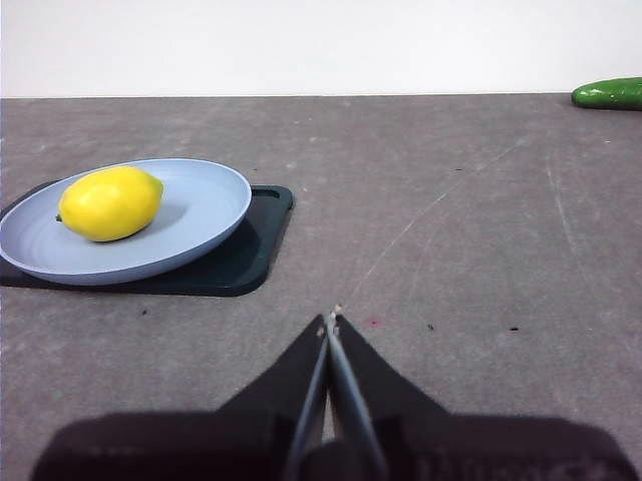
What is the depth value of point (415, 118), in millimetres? Close to 652 mm.
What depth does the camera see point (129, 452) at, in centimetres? Somewhere near 5.3 cm.
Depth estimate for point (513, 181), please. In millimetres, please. I'd estimate 472 mm.
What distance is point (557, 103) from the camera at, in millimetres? Roughly 687 mm.
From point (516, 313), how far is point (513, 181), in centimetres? About 20.7 cm, straight-line.
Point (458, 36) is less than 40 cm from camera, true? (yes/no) no
